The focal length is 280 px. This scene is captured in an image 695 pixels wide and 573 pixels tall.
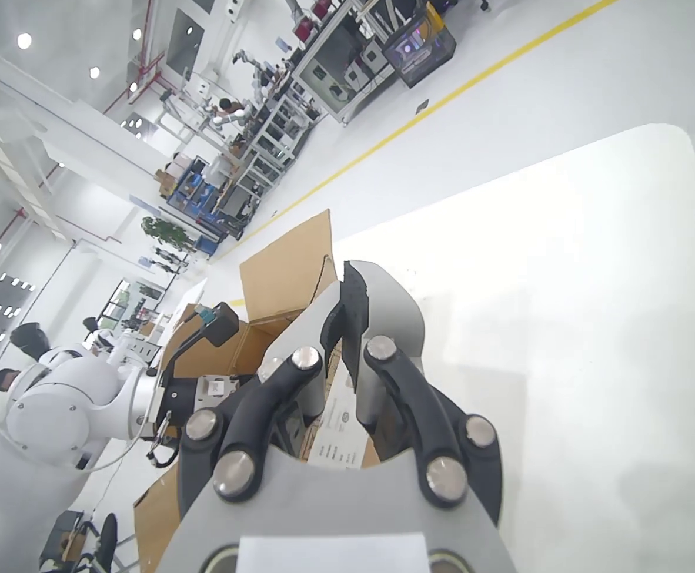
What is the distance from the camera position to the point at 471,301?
354 millimetres

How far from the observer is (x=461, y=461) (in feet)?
0.201

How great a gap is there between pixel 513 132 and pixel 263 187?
4.707 m

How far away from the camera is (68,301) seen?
5.376m

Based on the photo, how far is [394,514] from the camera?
5.3cm

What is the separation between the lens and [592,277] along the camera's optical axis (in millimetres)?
266

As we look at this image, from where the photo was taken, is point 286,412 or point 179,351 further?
point 179,351

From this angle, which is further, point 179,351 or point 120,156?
point 120,156

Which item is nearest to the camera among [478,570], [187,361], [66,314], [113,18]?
[478,570]

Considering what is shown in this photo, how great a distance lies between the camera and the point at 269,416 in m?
0.071

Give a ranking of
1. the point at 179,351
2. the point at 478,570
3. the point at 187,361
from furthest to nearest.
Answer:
the point at 187,361
the point at 179,351
the point at 478,570

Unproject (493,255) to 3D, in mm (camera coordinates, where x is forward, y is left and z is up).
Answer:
(362, -187, 40)

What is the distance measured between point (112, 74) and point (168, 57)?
124.5cm

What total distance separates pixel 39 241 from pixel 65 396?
7.850 meters

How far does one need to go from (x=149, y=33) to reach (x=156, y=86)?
1035 millimetres

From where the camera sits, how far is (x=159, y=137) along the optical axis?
559.1 cm

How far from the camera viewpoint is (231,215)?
17.393ft

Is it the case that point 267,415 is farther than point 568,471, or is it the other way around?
point 568,471

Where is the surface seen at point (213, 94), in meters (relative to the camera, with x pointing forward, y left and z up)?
(5.446, 2.746, 3.903)

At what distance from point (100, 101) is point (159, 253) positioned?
3.141 meters

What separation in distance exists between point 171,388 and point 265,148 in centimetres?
537.7

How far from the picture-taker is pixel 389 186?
2.114 meters

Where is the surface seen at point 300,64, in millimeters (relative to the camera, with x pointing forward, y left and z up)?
(3048, 555, 2524)
